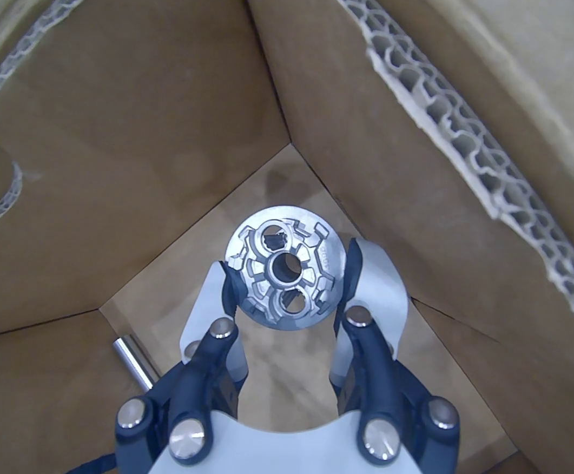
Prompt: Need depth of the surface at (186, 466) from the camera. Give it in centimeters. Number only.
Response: 5.9

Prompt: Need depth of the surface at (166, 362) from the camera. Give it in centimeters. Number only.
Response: 20.9

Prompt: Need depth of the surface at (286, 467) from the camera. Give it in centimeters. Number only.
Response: 5.8

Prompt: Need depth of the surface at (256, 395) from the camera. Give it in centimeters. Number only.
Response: 19.7

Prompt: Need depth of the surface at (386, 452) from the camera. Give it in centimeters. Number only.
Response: 5.7

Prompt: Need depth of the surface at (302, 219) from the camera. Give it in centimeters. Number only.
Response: 11.7

